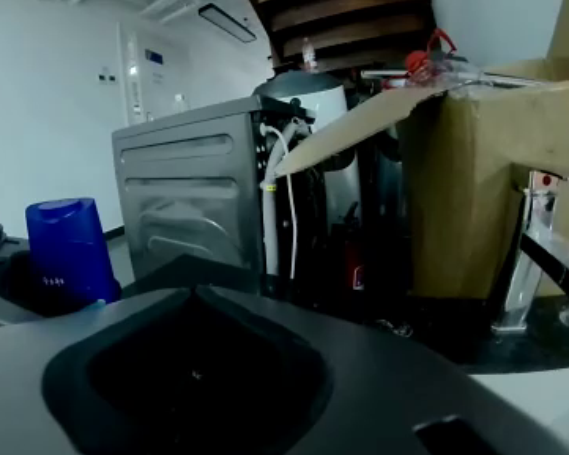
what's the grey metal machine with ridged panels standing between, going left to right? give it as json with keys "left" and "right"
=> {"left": "blue plastic container", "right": "cardboard box"}
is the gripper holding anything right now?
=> no, it doesn't look like the gripper is holding anything.
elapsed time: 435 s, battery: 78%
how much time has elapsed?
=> 435 seconds have elapsed.
Hey, which is nearer the camera, the bottle near (66,243) or the point at (104,60)?
=> the bottle near (66,243)
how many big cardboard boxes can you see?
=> there is one big cardboard box.
